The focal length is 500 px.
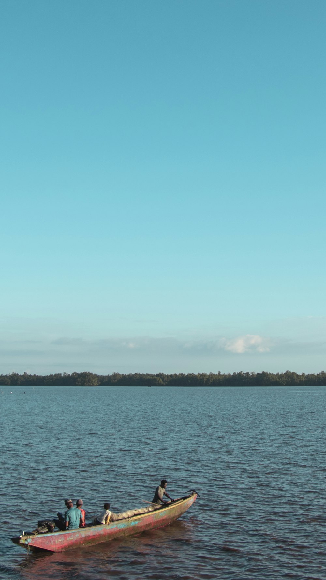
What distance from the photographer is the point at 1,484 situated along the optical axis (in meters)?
38.7

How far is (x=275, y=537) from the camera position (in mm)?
27031

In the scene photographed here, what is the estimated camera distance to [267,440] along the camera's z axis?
62.6m

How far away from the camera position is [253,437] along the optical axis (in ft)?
218

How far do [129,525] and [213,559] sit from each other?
535cm

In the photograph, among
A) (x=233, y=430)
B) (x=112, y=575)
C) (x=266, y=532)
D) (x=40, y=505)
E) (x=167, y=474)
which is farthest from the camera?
(x=233, y=430)

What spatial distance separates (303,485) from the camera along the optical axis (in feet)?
125

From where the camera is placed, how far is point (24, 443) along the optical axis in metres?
60.9

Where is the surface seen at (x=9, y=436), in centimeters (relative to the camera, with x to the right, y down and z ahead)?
(-2096, 2004, 6812)

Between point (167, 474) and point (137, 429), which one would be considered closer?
point (167, 474)

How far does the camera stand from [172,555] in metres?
25.2

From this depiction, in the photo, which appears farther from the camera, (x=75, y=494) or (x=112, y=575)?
(x=75, y=494)

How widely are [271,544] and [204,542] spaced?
3.47 metres

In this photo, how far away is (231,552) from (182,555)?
8.07 ft

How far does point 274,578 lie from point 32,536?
11521mm

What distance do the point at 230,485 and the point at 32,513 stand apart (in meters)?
15.3

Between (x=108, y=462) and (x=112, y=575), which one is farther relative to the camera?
(x=108, y=462)

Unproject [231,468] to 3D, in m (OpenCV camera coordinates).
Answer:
(6.16, 15.98, 44.75)

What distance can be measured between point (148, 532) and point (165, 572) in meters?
5.90

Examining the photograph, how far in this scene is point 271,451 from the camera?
53625 mm

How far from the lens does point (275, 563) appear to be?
23719mm

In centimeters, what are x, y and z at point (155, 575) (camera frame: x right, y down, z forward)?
(-33, 1297, 2264)

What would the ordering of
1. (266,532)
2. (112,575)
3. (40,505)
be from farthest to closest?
(40,505)
(266,532)
(112,575)
